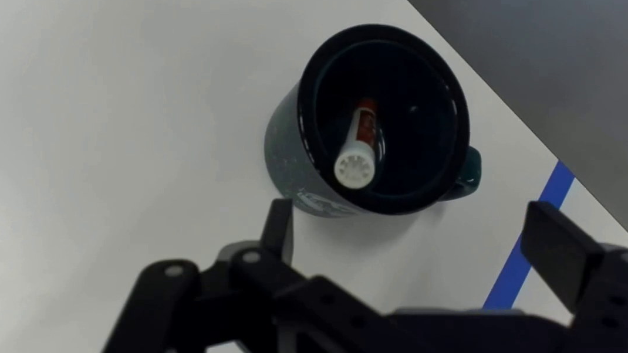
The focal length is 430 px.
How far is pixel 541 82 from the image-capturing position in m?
1.046

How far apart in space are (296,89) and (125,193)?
0.407 feet

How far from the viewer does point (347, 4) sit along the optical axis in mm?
334

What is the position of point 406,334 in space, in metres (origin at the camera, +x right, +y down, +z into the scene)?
(0.017, 0.029, 0.079)

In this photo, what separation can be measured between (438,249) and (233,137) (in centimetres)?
17.4

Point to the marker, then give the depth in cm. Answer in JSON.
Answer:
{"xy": [356, 167], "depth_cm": 19.7}

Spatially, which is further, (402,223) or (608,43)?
(608,43)

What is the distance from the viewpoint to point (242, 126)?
0.950 ft

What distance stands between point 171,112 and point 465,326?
23.2cm

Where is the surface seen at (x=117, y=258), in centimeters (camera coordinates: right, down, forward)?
(-11.3, 4.7, 25.2)

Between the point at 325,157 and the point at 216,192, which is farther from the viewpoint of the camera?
the point at 216,192

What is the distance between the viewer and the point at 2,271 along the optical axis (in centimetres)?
23.3

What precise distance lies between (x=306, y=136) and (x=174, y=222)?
112mm

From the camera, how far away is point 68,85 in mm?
257

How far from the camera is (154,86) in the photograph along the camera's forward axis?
0.274m

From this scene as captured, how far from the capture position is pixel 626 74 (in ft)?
2.948

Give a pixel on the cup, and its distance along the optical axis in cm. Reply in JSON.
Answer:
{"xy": [287, 152], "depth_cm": 23.4}

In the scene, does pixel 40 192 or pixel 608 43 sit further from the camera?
pixel 608 43

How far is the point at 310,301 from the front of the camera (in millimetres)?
90
